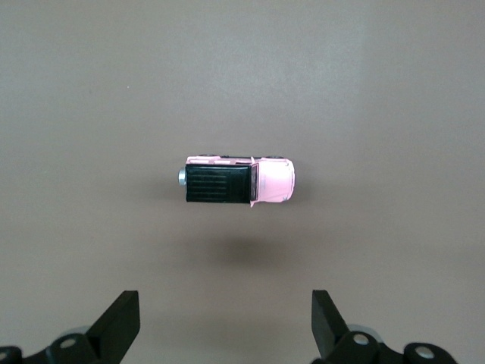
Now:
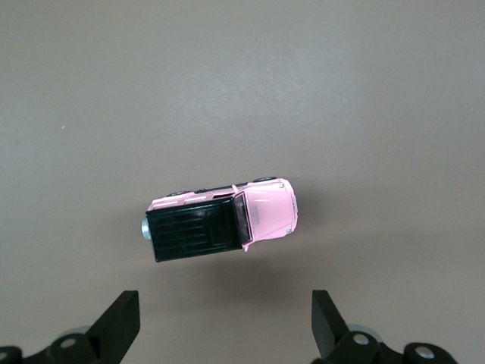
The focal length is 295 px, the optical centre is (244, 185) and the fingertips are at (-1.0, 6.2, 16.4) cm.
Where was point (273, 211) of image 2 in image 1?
[276, 181]
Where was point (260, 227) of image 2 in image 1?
[264, 192]
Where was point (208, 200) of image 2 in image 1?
[231, 164]
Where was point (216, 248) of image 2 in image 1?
[231, 199]
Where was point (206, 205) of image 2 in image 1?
[230, 168]
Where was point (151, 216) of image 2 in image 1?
[189, 167]
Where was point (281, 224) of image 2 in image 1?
[280, 192]
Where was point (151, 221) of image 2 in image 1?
[189, 171]
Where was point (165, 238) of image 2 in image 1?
[196, 185]
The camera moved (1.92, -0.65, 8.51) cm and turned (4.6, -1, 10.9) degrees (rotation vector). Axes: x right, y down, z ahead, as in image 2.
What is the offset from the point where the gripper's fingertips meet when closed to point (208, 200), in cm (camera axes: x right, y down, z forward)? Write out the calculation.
In image 1: (231, 164)
Lens distortion: small
With the camera's turn undone = (231, 164) rotated by (-4.6, 1, -10.9) degrees = (235, 190)
Shift in x = 235 - 208 = 27 px
Pixels from centre = 235 - 244 = -9 px
Depth = (focal length * move right - pixels from centre * move ahead) / shift = (295 * 1.92 - (-9) * 8.51) / 27 = (566.4 - (-76.59)) / 27 = 642.99 / 27 = 23.8 cm
Right of the camera = (x - centre x) * depth / focal length = (208 - 244) * 23.8 / 295 = -2.9 cm
Down from the camera = (y - centre y) * depth / focal length = (200 - 185) * 23.8 / 295 = 1.2 cm
From the fingertips = (right, down, depth) - fingertips = (-2.9, 1.2, 23.8) - (-1.0, 6.2, 16.4) = (-1.9, -5.0, 7.4) cm
Between the fingers? no
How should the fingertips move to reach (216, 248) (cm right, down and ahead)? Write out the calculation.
In image 1: (231, 199)
Lens distortion: small
With the camera's turn undone = (231, 199) rotated by (-4.6, 1, -10.9) degrees = (241, 224)
Shift in x = 241 - 216 = 25 px
Pixels from centre = 241 - 244 = -3 px
Depth = (focal length * move right - pixels from centre * move ahead) / shift = (295 * 1.92 - (-3) * 8.51) / 25 = (566.4 - (-25.53)) / 25 = 591.93 / 25 = 23.7 cm
Right of the camera = (x - centre x) * depth / focal length = (216 - 244) * 23.7 / 295 = -2.2 cm
Down from the camera = (y - centre y) * depth / focal length = (248 - 185) * 23.7 / 295 = 5.1 cm
From the fingertips = (right, down, depth) - fingertips = (-2.2, 5.1, 23.7) - (-1.0, 6.2, 16.4) = (-1.2, -1.1, 7.3) cm
Between the fingers? no
